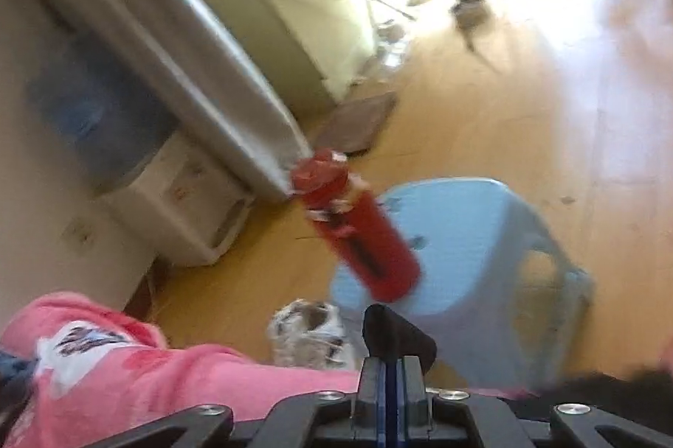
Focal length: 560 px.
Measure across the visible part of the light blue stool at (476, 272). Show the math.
Actual span: about 36.0 cm
Endpoints: (393, 188), (563, 360)
Apparent span = sqrt((563 - 393)^2 + (360 - 188)^2) = 242 px
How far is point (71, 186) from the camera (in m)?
1.381
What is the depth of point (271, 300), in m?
1.302
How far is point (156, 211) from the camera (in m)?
1.433
